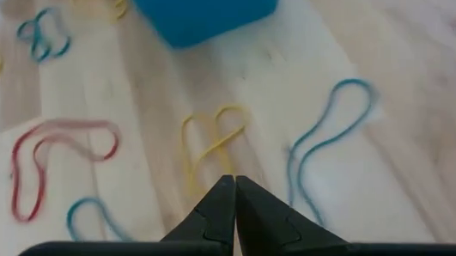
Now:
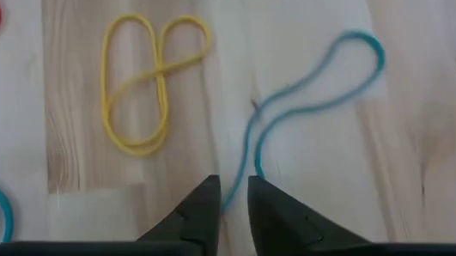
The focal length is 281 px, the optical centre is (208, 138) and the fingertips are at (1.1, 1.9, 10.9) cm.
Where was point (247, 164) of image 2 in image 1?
[294, 193]
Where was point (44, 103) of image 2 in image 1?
[152, 184]
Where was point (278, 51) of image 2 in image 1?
[294, 109]
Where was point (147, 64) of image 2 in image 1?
[209, 143]
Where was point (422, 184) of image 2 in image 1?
[440, 175]
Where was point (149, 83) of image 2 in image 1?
[213, 154]
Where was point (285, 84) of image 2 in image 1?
[305, 130]
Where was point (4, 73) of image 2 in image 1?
[126, 172]
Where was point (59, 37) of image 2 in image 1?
[152, 142]
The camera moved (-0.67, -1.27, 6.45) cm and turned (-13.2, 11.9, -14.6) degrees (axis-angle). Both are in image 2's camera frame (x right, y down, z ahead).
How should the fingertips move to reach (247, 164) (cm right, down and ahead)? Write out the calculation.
Match in image 1: (294, 193)
Lens distortion: small
With the camera's turn undone = (294, 193) rotated by (13.2, -11.9, 14.6) degrees = (225, 139)
Disparity in y = 139 - 164 = -25 px
Pixels from centre = 139 - 138 = 1 px
Depth = (focal length * move down - pixels from centre * move ahead) / disparity = (281 * (-1.27) - 1 * 6.45) / (-25) = (-356.87 - 6.45) / (-25) = -363.32 / (-25) = 14.5 cm
Right of the camera = (x - centre x) * depth / focal length = (247 - 208) * 14.5 / 281 = 2.0 cm
Down from the camera = (y - centre y) * depth / focal length = (164 - 138) * 14.5 / 281 = 1.3 cm
Offset = (right, down, depth) - fingertips = (2.0, 1.3, 14.5) - (1.1, 1.9, 10.9) = (0.9, -0.6, 3.6) cm
Is that point where the fingertips would close? no
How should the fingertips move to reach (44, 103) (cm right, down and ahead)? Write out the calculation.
Match in image 1: (152, 184)
Lens distortion: small
With the camera's turn undone = (152, 184) rotated by (13.2, -11.9, 14.6) degrees = (86, 96)
Disparity in x = 86 - 44 = 42 px
Pixels from centre = 86 - 208 = -122 px
Depth = (focal length * move right - pixels from centre * move ahead) / disparity = (281 * (-0.67) - (-122) * 6.45) / 42 = (-188.27 - (-786.9)) / 42 = 598.63 / 42 = 14.3 cm
Right of the camera ≈ -8.5 cm
Down from the camera ≈ -1.8 cm
Offset = (right, down, depth) - fingertips = (-8.5, -1.8, 14.3) - (1.1, 1.9, 10.9) = (-9.6, -3.7, 3.4) cm
Is that point where the fingertips would close? no
